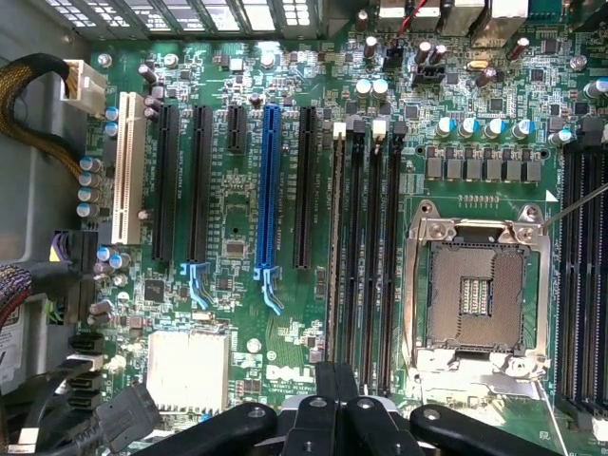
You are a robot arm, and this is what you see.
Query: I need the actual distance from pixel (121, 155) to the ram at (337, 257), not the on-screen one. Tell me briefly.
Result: Just about 13.4 centimetres.
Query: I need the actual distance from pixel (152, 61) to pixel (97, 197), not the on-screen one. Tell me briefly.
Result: Just about 8.8 centimetres.
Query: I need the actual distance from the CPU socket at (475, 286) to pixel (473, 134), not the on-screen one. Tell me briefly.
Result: Just about 8.4 centimetres.
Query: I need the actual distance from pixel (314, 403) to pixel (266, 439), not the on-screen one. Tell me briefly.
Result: Just about 1.8 centimetres.
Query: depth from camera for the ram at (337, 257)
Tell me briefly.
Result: 21.0 centimetres from the camera.
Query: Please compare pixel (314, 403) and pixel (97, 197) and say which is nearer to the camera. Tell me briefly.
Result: Going with pixel (314, 403).
